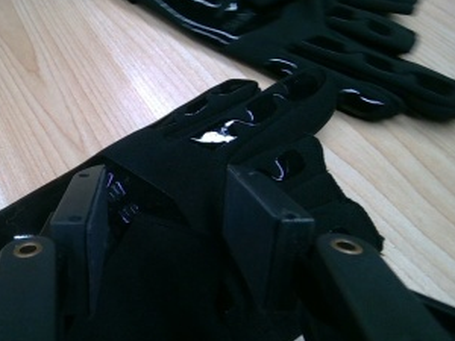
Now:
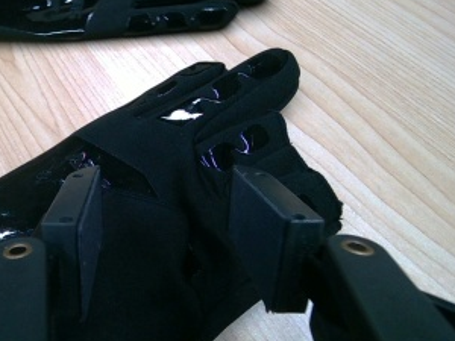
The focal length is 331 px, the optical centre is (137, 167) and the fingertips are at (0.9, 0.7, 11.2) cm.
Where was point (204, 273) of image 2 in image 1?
[237, 310]
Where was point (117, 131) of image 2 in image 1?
[145, 151]
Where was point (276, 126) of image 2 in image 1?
[312, 151]
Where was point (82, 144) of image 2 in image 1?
[109, 164]
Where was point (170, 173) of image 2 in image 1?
[201, 199]
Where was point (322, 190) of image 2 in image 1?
[361, 223]
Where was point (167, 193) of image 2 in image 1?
[197, 221]
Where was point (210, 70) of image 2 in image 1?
[242, 89]
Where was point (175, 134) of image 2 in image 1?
[207, 157]
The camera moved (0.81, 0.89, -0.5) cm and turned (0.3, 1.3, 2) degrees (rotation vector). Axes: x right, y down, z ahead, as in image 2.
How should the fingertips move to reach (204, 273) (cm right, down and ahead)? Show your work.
Match in image 1: (237, 310)
Lens distortion: small
Without the rotation = (237, 310) rotated by (-0.3, -1.3, -2) degrees = (234, 308)
Shift in y = 308 − 273 = 35 px
Pixels from centre = 308 − 167 = 141 px
Depth = (focal length × move down − pixels from centre × move ahead) ÷ shift = (331 × 0.89 − 141 × (-0.5)) ÷ 35 = (294.59 − (-70.5)) ÷ 35 = 365.09 ÷ 35 = 10.4 cm
Right of the camera = (x − centre x) × depth ÷ focal length = (204 − 137) × 10.4 ÷ 331 = 2.1 cm
Down from the camera = (y − centre y) × depth ÷ focal length = (273 − 167) × 10.4 ÷ 331 = 3.3 cm
From the fingertips = (right, down, depth) − fingertips = (2.1, 3.3, 10.4) − (0.9, 0.7, 11.2) = (1.2, 2.6, -0.8) cm
Between the fingers? no
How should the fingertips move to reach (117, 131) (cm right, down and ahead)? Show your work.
Match in image 1: (145, 151)
Lens distortion: small
Without the rotation = (145, 151) rotated by (-0.3, -1.3, -2) degrees = (137, 153)
Shift in y = 153 − 131 = 22 px
Pixels from centre = 153 − 167 = -14 px
Depth = (focal length × move down − pixels from centre × move ahead) ÷ shift = (331 × 0.89 − (-14) × (-0.5)) ÷ 22 = (294.59 − 7) ÷ 22 = 287.59 ÷ 22 = 13.1 cm
Right of the camera = (x − centre x) × depth ÷ focal length = (117 − 137) × 13.1 ÷ 331 = -0.8 cm
Down from the camera = (y − centre y) × depth ÷ focal length = (131 − 167) × 13.1 ÷ 331 = -1.4 cm
From the fingertips = (right, down, depth) − fingertips = (-0.8, -1.4, 13.1) − (0.9, 0.7, 11.2) = (-1.7, -2.1, 1.9) cm
Between the fingers? no
